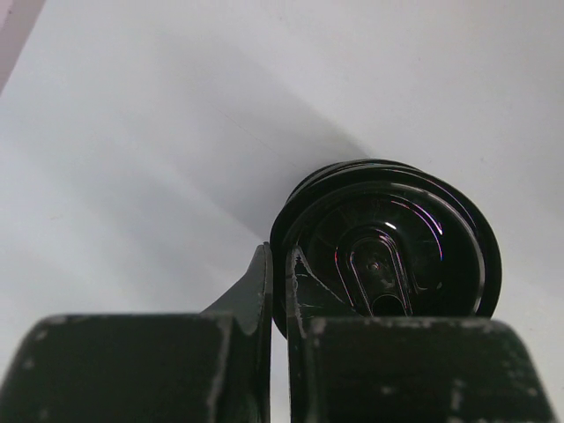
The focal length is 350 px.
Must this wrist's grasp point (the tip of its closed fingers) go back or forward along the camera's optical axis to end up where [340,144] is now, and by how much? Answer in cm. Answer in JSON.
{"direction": "forward", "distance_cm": 7.7}

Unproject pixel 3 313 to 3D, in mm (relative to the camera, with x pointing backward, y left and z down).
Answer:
(-288, 237, 83)

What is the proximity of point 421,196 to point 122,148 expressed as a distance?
0.670ft

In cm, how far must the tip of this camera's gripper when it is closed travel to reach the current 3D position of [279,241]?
0.6

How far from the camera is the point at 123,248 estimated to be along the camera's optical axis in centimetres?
26.2

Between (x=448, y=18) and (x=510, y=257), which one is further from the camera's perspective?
(x=510, y=257)

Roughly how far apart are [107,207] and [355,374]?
0.874 ft

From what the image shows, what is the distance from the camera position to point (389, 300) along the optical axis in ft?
0.549

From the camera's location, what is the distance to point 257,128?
23.1 centimetres

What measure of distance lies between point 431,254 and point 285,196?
0.107m

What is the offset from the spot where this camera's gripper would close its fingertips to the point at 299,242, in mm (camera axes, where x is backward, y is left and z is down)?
(-3, -8, -5)

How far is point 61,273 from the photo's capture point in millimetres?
273

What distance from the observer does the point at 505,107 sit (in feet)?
0.690

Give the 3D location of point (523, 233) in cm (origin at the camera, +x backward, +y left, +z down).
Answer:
(-22.5, -15.7, 1.3)

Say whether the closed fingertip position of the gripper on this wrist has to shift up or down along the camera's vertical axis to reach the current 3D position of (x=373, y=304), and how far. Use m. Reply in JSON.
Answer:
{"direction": "down", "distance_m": 0.027}

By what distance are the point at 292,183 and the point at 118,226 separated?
0.445 feet

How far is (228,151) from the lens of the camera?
9.31 inches

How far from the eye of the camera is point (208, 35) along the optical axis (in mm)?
222

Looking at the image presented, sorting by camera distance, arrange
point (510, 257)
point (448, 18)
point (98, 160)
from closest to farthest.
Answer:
point (448, 18)
point (510, 257)
point (98, 160)

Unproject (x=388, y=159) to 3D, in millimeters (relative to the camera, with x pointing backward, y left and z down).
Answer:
(-225, -67, -36)

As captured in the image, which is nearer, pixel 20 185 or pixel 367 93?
pixel 367 93

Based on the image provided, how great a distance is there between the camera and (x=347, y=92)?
21.9 centimetres

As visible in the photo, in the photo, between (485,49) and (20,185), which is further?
(20,185)

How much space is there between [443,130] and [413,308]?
11.7 cm

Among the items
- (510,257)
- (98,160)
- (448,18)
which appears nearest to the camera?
(448,18)

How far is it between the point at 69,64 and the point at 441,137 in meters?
0.257

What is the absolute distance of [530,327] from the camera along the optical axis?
0.778 feet
